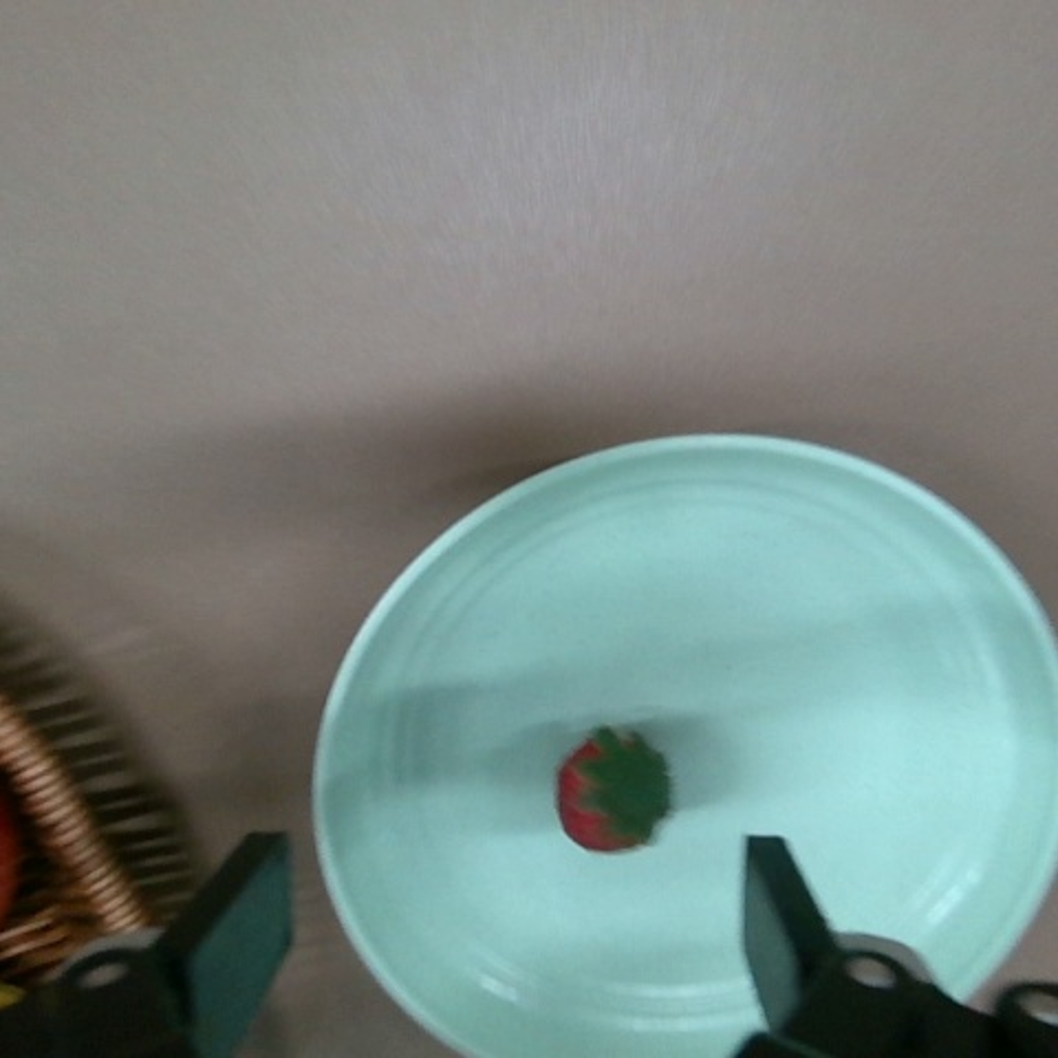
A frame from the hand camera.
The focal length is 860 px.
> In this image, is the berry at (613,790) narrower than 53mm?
Yes
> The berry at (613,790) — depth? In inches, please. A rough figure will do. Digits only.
8
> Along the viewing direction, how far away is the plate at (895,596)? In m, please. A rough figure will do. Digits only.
0.22
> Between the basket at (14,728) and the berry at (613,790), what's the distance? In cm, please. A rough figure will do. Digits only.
14
